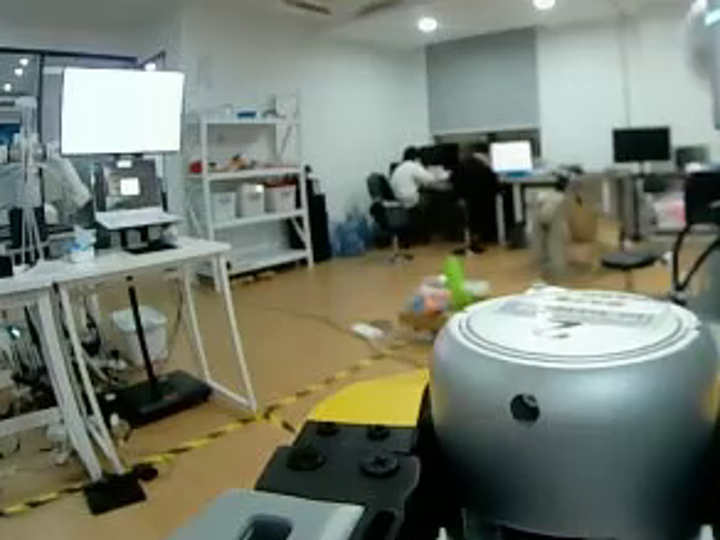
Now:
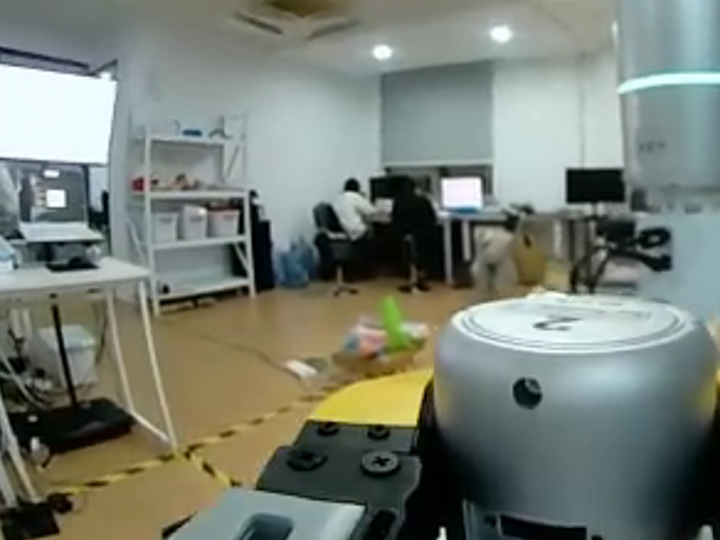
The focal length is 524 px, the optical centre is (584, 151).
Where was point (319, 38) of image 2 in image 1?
[366, 15]
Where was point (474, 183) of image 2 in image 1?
[523, 147]
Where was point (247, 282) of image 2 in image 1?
[305, 254]
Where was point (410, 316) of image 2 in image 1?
[469, 275]
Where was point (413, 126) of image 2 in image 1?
[460, 95]
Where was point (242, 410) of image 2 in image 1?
[314, 371]
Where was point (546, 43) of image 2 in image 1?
[587, 8]
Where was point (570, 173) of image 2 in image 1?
[617, 133]
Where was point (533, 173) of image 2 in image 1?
[581, 135]
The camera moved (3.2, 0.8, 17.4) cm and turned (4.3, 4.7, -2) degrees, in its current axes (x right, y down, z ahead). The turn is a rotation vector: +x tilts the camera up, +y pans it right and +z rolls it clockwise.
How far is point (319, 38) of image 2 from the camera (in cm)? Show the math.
In image 1: (366, 15)
Lens distortion: too large to triangulate
Estimated depth ≈ 459.1 cm
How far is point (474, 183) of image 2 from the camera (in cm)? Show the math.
In image 1: (523, 147)
Lens distortion: small
Corrected for the turn = (523, 147) rotated by (-4.3, -4.7, 2) degrees = (478, 184)
Parallax in x = 478 - 474 = 4 px, too small to triangulate
Estimated depth ≈ 525.8 cm
